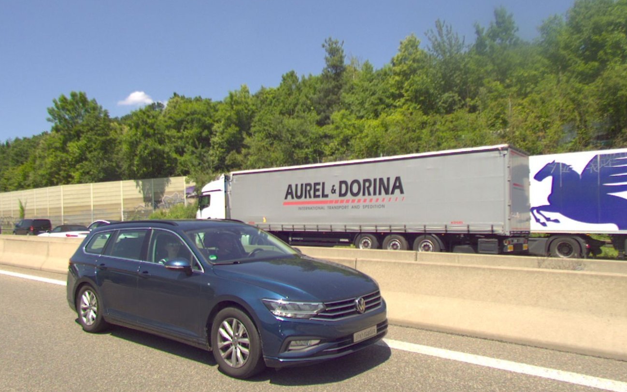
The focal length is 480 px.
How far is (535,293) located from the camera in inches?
220

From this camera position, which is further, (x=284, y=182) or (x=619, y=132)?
(x=619, y=132)

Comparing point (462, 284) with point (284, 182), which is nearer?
point (462, 284)

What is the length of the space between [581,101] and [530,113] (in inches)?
127

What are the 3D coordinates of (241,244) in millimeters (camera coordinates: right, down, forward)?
(-995, 650, 6522)

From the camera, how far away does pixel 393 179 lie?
19.0 m

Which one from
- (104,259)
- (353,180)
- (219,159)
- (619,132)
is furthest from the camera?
(219,159)

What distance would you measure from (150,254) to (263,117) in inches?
1818

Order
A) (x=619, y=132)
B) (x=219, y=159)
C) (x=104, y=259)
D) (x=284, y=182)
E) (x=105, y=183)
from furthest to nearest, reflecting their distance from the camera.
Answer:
(x=105, y=183)
(x=219, y=159)
(x=619, y=132)
(x=284, y=182)
(x=104, y=259)

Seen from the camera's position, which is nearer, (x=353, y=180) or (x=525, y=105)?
(x=353, y=180)

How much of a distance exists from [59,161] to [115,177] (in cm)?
733

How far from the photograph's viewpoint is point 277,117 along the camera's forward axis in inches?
1817

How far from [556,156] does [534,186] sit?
1.10 metres

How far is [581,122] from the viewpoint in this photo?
34.5 metres

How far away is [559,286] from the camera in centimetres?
545

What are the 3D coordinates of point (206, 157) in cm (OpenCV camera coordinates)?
(-1227, -428, 5453)

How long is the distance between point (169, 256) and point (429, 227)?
13983 millimetres

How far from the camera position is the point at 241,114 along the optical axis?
54620mm

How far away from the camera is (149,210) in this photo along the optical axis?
55.9 m

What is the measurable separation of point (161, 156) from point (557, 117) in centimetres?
4014

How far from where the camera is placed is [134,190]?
185 ft

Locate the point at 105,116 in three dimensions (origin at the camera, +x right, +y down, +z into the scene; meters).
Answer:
(-26.48, -9.88, 59.94)

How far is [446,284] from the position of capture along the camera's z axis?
20.2 feet
